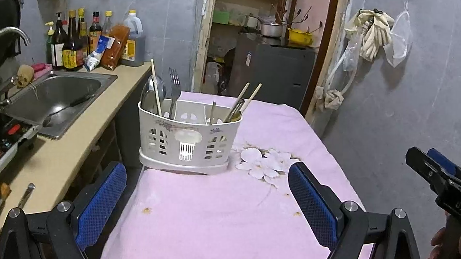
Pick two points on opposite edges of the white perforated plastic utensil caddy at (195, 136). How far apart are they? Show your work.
True span ≈ 17.5 cm
Endpoints: (140, 131), (233, 140)
Apparent span = √((233 - 140)² + (140 - 131)²) = 93 px
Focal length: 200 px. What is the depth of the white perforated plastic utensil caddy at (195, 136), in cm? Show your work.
Depth = focal length · true span / apparent span = 200 · 17.5 / 93 = 37.6 cm
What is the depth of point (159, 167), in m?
0.382
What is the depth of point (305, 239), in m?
0.266
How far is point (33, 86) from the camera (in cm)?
57.5
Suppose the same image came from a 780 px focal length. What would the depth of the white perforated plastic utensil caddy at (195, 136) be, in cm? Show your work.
Depth = focal length · true span / apparent span = 780 · 17.5 / 93 = 146.8 cm
